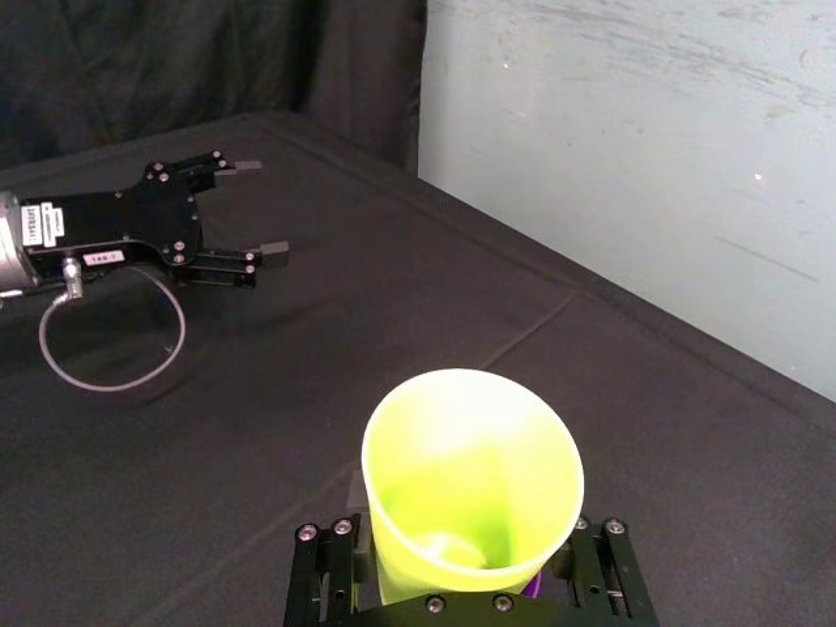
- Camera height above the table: 0.302 m.
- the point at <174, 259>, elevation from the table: 0.111 m.
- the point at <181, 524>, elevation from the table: 0.000 m.
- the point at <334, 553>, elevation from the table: 0.170 m.
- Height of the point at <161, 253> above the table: 0.114 m.
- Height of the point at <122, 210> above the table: 0.129 m.
